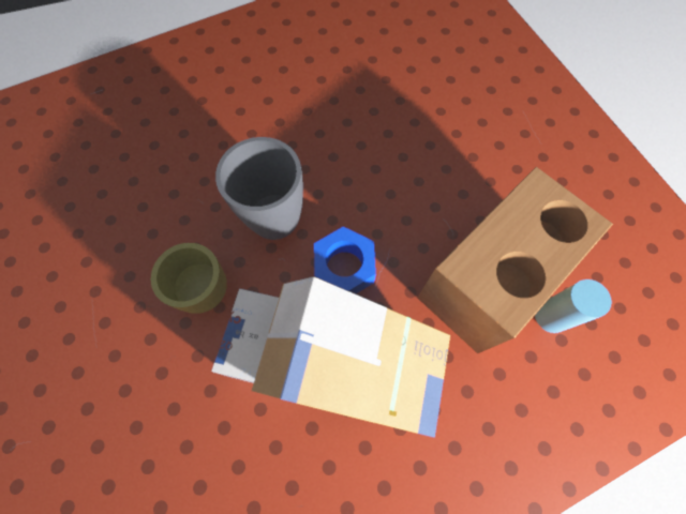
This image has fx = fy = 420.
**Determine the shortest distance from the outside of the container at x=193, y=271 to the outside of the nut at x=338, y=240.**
6 cm

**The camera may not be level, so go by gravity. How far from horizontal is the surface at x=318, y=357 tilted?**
35°

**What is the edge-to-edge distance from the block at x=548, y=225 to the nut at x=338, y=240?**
3 cm

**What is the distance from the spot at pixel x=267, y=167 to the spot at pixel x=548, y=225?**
18 cm

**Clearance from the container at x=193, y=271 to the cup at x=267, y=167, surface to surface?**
3 cm

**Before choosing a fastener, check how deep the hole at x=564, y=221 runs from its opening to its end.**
3 cm

